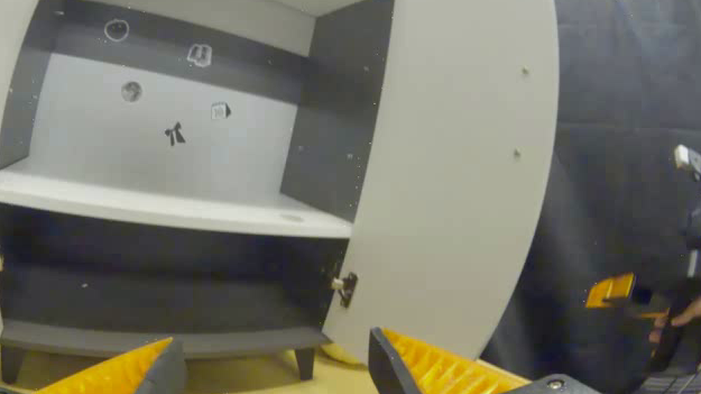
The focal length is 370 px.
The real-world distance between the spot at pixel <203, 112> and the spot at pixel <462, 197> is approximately 19 inches.
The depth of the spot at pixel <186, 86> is 23 inches.
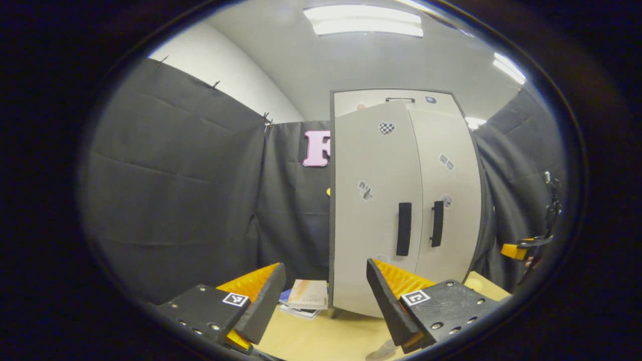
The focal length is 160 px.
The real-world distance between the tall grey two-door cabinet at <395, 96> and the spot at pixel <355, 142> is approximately 12 inches.
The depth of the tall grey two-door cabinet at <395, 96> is 20 inches.
